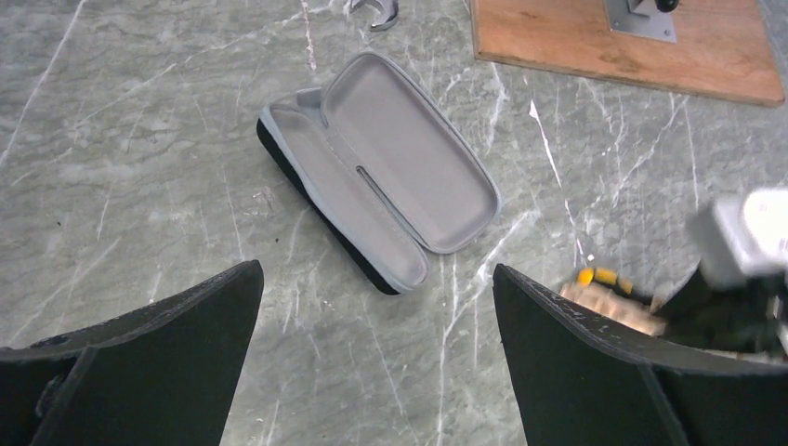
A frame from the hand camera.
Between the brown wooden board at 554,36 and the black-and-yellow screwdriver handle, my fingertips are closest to the black-and-yellow screwdriver handle.
